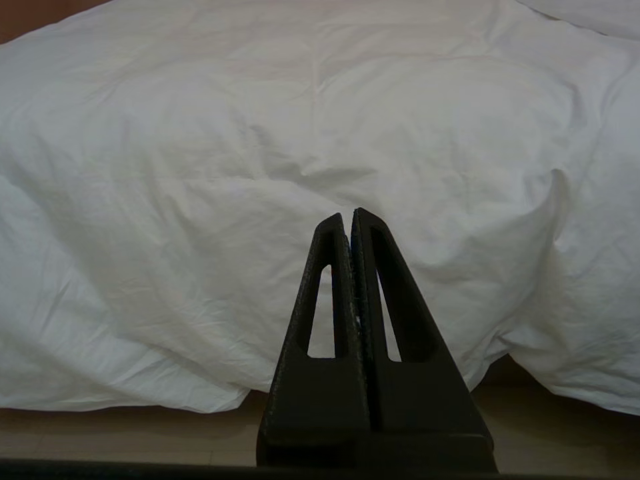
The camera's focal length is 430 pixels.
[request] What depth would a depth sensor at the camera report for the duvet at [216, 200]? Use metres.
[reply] 0.523 metres.
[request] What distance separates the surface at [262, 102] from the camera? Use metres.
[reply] 0.553 metres.
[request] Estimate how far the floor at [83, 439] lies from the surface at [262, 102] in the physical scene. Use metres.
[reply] 0.721 metres.
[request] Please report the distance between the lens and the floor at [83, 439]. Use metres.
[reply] 0.814 metres.
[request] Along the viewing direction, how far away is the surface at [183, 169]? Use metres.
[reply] 0.525 metres.
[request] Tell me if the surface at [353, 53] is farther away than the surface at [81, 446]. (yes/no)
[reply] No.
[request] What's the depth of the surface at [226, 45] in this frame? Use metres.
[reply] 0.762 metres.
